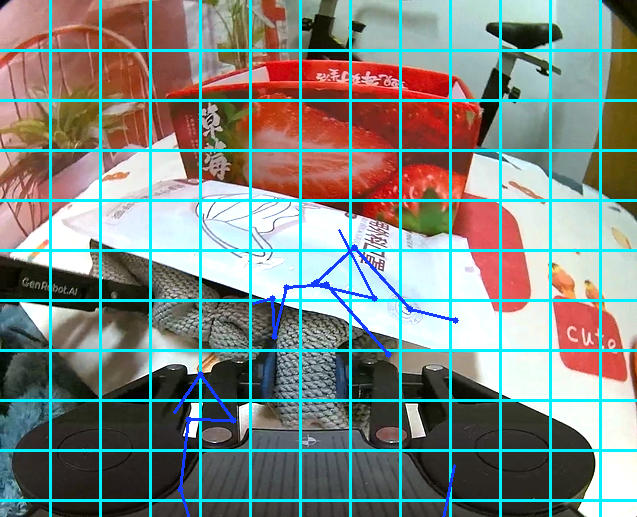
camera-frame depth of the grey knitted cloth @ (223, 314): 6.2in
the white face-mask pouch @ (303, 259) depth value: 5.5in
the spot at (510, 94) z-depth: 23.0in
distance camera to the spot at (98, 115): 14.2in
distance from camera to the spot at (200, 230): 6.5in
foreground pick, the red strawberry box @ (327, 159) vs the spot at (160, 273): The spot at (160, 273)
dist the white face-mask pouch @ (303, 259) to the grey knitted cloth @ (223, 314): 2.2in
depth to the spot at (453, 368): 6.4in
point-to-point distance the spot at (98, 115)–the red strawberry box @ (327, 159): 16.9in
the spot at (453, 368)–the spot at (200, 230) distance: 6.9in
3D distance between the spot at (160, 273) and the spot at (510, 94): 38.0in
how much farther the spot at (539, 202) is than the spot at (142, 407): 9.2in
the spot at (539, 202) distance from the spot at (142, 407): 17.4in
